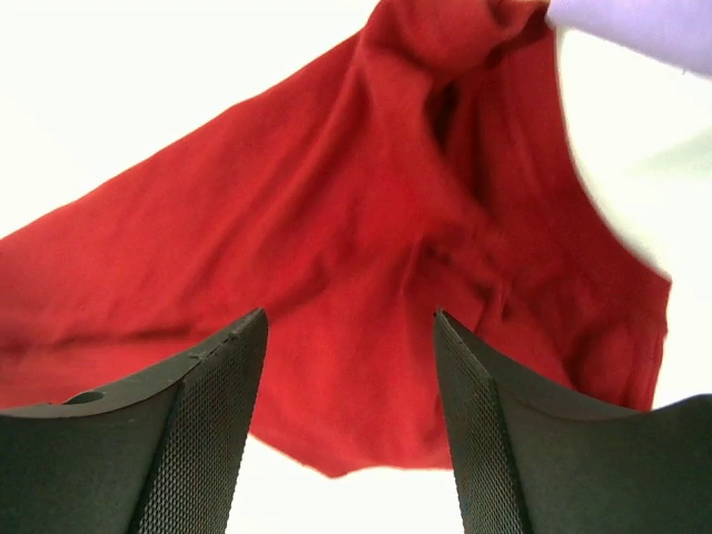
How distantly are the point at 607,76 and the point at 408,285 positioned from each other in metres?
0.13

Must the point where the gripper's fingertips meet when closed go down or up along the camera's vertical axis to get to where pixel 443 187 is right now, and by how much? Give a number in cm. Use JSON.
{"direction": "up", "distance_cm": 5.1}

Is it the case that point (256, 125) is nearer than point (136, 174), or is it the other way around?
point (256, 125)

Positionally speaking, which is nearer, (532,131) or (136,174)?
(532,131)

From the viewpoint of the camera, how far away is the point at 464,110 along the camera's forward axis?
7.97 inches

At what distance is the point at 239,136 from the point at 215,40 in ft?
0.20

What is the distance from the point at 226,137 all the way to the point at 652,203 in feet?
0.73

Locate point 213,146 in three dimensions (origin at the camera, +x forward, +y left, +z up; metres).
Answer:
(0.261, 0.092, 0.071)

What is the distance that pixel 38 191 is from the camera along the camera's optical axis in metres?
0.35

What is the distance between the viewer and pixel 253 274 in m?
0.27

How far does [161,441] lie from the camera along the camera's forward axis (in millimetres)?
77

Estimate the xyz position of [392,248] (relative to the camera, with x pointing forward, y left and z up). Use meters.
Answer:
(0.231, -0.014, 0.008)

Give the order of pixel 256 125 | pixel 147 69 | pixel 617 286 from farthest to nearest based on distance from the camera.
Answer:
pixel 147 69 → pixel 256 125 → pixel 617 286

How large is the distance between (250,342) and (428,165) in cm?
9.7

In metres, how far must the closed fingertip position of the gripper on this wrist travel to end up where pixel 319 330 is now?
0.11

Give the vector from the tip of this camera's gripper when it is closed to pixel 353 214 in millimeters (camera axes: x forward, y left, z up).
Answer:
(88, 1, 46)

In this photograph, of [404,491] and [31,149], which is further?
[31,149]

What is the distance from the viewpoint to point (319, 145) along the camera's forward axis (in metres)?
0.23

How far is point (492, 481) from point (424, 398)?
15.4cm

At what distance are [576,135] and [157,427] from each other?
0.641ft

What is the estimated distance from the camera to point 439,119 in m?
0.20

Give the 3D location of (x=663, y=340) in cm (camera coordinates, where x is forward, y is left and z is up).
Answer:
(19.3, -13.3, -3.4)

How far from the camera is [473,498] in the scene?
3.88 inches

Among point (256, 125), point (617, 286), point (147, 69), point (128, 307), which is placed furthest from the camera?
point (128, 307)

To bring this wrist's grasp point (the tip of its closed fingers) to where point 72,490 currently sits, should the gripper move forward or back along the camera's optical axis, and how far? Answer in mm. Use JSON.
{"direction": "back", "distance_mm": 91}

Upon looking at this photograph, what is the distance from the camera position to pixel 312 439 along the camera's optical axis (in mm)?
278

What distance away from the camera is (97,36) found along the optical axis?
0.29 metres
